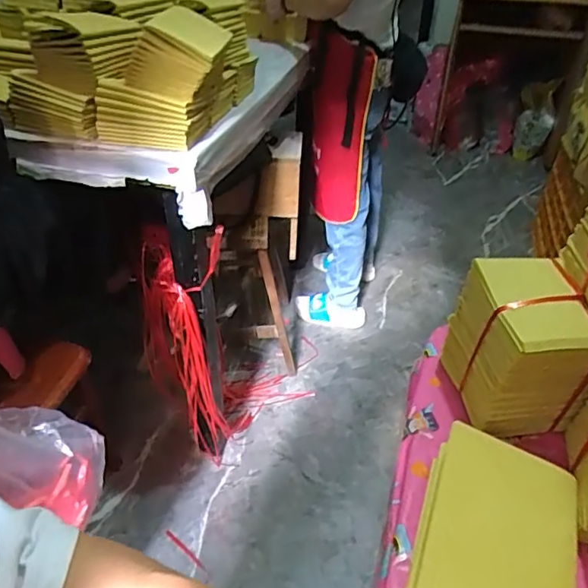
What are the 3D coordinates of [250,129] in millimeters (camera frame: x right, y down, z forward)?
(-87, -325, 1082)

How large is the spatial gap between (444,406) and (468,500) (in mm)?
175

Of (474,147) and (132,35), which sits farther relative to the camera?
(474,147)

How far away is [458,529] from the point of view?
41.1cm

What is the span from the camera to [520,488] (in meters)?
0.42

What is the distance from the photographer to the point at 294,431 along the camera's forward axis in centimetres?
146.7

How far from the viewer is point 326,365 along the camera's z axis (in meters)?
1.64

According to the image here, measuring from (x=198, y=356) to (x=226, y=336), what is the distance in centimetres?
52.4

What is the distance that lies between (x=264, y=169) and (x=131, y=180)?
44.6 cm

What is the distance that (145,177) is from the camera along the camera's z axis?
2.984 feet

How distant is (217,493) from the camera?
1314mm

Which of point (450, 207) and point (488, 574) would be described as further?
point (450, 207)

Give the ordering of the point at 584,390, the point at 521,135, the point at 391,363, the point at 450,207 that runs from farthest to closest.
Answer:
the point at 521,135, the point at 450,207, the point at 391,363, the point at 584,390

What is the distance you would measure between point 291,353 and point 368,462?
0.41 metres

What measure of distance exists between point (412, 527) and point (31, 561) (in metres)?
0.32

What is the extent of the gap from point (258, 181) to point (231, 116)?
0.33 metres

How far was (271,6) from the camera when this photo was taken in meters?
1.26

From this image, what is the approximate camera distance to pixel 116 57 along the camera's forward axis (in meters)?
0.90

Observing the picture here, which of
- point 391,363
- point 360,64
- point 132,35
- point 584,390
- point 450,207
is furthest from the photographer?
point 450,207

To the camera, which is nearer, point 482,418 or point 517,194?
point 482,418

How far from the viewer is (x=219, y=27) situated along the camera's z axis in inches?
39.27

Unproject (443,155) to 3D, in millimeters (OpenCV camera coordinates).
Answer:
(705, -655, 2598)

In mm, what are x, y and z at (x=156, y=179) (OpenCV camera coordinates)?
(-233, -193, 919)
